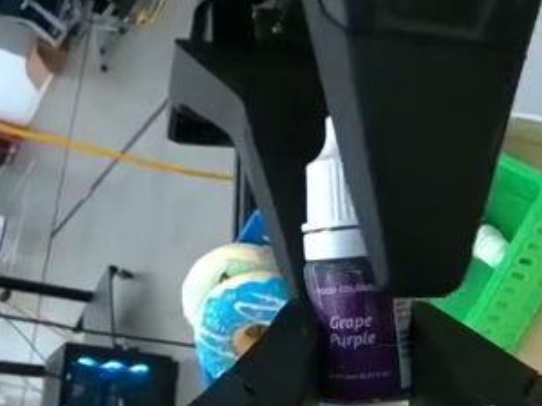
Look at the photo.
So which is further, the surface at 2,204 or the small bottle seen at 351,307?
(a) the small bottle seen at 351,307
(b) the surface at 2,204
(b) the surface at 2,204
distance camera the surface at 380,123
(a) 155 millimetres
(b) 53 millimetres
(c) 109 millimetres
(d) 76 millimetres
(d) 76 millimetres
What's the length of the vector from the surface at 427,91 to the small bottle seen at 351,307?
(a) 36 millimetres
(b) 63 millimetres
(a) 36 millimetres
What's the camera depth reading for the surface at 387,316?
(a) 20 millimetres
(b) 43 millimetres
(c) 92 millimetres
(c) 92 millimetres
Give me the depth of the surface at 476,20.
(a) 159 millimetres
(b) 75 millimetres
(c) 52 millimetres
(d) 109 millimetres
(b) 75 millimetres
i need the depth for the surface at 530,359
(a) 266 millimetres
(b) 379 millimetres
(a) 266 millimetres
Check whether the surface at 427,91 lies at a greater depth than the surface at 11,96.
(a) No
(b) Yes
(a) No
